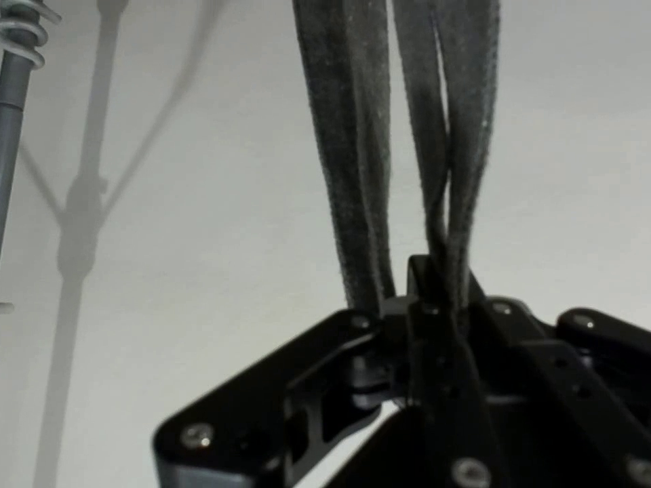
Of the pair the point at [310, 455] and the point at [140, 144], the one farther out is the point at [140, 144].
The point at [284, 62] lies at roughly 685 millimetres from the camera.
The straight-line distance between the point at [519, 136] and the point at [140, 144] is 506 millimetres.
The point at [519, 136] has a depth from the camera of 575 millimetres.
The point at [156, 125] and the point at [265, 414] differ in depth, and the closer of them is the point at [265, 414].
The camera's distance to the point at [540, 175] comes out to 559 millimetres.
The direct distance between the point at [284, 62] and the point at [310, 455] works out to 649 millimetres.
